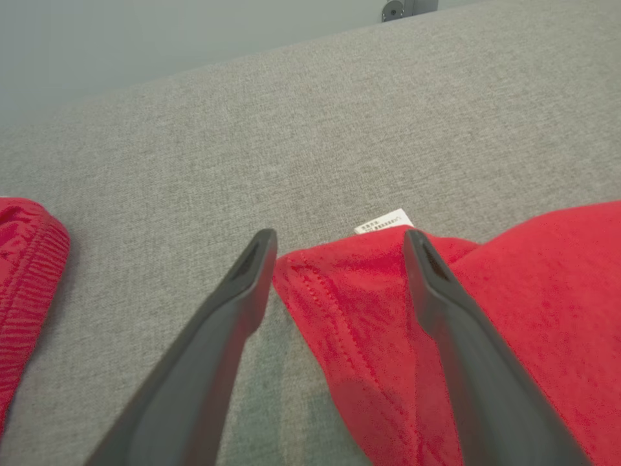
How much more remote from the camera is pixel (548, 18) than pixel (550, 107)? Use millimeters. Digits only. 32
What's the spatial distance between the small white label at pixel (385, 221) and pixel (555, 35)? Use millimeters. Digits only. 159
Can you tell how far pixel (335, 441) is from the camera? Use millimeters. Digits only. 102
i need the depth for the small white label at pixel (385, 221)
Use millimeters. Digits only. 133
